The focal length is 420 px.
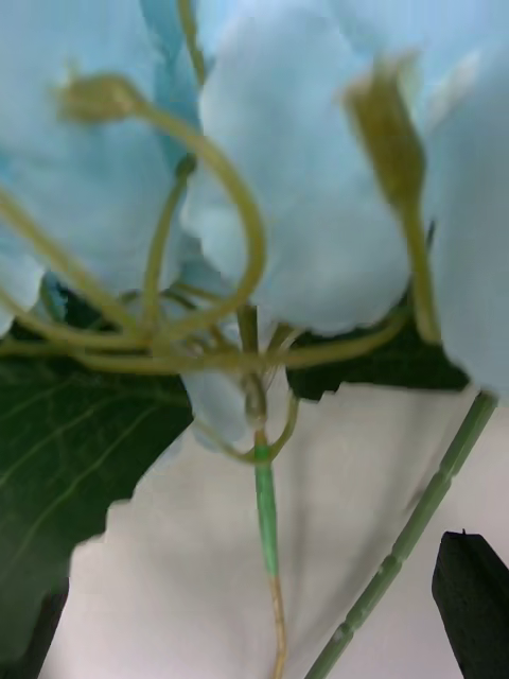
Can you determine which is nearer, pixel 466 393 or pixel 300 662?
pixel 466 393

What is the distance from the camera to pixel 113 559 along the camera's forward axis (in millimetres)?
143

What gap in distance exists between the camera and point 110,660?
0.16m

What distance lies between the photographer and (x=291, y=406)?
0.409 ft

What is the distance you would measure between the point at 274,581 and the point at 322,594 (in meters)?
0.02

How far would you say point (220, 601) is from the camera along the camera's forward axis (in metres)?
0.15

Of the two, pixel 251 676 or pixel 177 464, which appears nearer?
pixel 177 464

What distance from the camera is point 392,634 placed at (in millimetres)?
146

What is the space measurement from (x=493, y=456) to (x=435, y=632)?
0.234ft

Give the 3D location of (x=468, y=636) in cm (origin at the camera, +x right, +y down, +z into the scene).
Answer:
(4.7, 6.4, 8.9)

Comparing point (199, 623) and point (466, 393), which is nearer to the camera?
point (466, 393)

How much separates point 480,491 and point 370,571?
4.5cm

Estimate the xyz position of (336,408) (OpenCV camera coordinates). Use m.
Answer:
(0.025, 0.021, 0.124)

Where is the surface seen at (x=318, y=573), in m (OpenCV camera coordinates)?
(0.023, 0.080, 0.141)

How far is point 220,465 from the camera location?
131 millimetres

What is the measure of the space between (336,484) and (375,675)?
0.08 metres

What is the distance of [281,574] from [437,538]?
53 millimetres

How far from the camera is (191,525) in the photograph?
0.452ft

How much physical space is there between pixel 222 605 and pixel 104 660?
0.177 feet

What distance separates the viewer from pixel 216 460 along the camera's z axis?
0.13m

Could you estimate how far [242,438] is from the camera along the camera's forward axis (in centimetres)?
12.6
